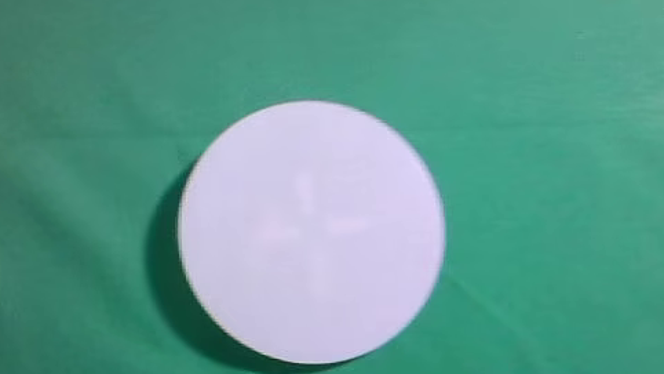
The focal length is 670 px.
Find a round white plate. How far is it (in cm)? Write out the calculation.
Location: (312, 231)
Opposite edges: (217, 138), (405, 326)
Apparent size = √((405 − 217)² + (326 − 138)²) = 266 px
Physical size ≈ 12.6 cm
Depth = focal length × physical size ÷ apparent size = 670 × 12.6 ÷ 266 = 31.7 cm
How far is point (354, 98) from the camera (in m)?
0.326
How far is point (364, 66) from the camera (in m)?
0.328
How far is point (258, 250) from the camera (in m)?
0.312
